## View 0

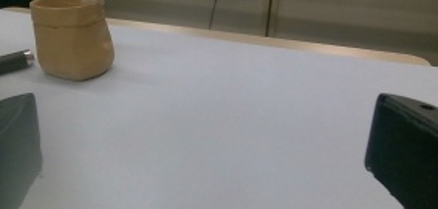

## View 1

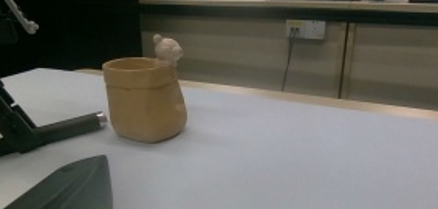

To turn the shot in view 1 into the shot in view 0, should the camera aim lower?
yes
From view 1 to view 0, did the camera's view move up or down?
down
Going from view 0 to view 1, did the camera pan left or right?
left
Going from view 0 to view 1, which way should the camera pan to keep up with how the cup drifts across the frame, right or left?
right
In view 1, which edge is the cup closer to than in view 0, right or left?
right
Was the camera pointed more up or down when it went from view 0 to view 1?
up
